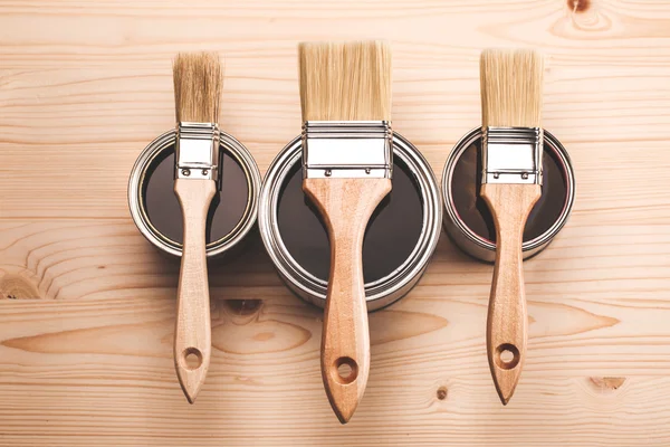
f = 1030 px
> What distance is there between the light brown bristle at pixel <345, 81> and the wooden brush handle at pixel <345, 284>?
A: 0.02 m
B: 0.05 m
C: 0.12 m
C
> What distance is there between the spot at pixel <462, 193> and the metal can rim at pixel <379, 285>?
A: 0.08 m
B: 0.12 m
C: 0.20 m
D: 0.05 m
A
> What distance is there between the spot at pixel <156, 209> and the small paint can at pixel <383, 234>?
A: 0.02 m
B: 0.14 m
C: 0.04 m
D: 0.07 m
B
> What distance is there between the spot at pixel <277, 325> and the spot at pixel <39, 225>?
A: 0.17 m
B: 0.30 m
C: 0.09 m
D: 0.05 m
A
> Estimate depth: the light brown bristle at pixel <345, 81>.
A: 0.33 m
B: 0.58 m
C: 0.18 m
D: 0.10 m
B
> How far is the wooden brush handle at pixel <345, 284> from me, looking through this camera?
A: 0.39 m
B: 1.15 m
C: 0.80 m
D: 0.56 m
D
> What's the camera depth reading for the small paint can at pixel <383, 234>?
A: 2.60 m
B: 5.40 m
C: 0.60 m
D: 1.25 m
C
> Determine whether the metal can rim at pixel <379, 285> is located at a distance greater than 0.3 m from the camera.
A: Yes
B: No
A
